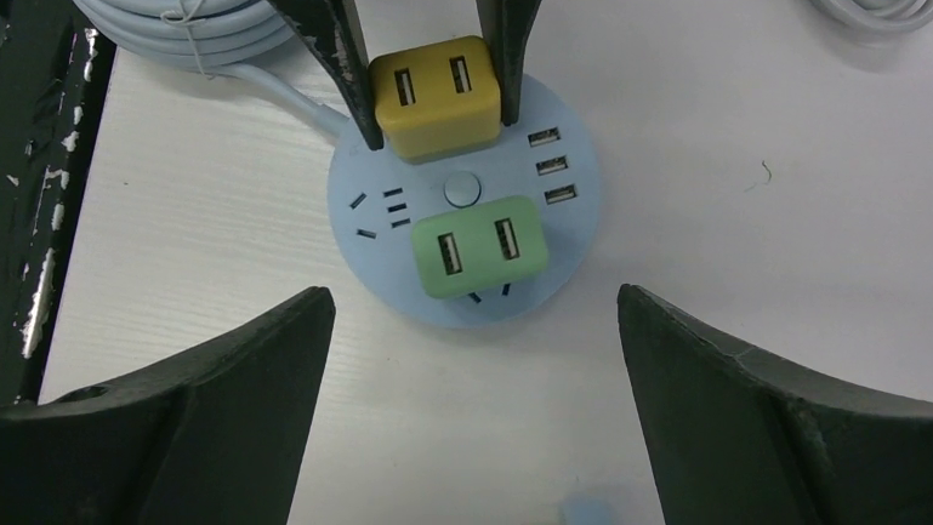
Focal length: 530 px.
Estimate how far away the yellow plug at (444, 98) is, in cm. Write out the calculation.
Real size ~ 3.8 cm
Edge pixels: (376, 115), (498, 85)
Size in pixels = sqrt((498 - 376)**2 + (115 - 85)**2) = 126 px
Distance = focal length * real size / size in pixels = 530 * 3.8 / 126 = 16.0 cm
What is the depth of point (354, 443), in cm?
22.7
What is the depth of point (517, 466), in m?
0.230
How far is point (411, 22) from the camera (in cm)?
24.3
